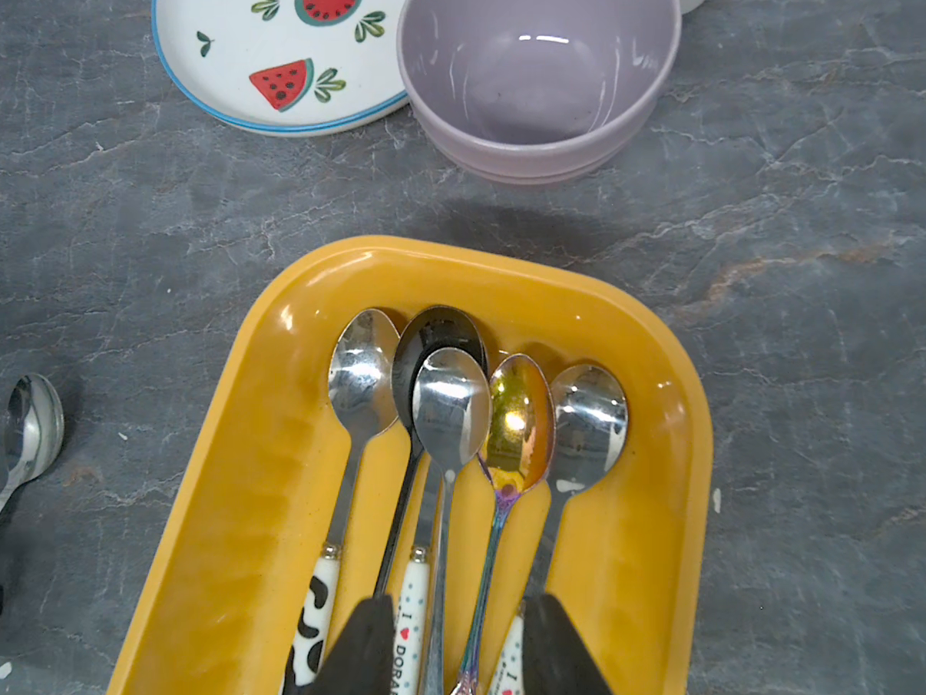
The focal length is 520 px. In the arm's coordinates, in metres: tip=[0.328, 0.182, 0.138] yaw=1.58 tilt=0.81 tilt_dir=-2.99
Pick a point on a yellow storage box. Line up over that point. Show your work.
Yellow storage box: pixel (246, 428)
Where the gripper would land: (504, 567)
Offset right in the image ~ -0.094 m
Offset up in the image ~ 0.047 m
Image right, in the arm's axes = (cos(yaw), sin(yaw)) = (cos(1.58), sin(1.58)) = (-0.009, 1.000)
Image up, in the arm's axes = (-sin(yaw), cos(yaw)) = (-1.000, -0.009)
Move = offset right * image right + offset up * image up = -0.094 * (-0.009, 1.000) + 0.047 * (-1.000, -0.009) = (-0.046, -0.094) m
New position = tip + move = (0.328, 0.182) + (-0.046, -0.094) = (0.282, 0.088) m
Length of the move = sqrt((-0.046)**2 + (-0.094)**2) = 0.105 m
Lined up before the move (within 0.02 m)? 0.105 >= 0.02, so no
